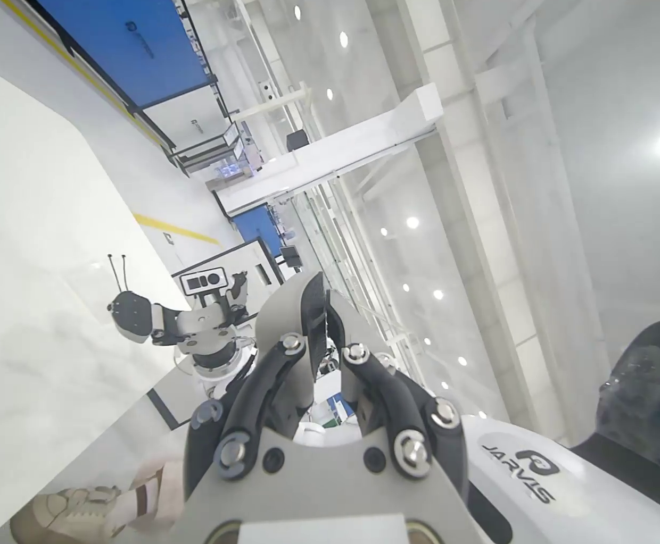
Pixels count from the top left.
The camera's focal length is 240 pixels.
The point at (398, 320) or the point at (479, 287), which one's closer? the point at (479, 287)
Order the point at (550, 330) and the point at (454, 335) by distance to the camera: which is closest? the point at (550, 330)
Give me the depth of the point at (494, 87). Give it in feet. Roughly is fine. roughly 9 ft
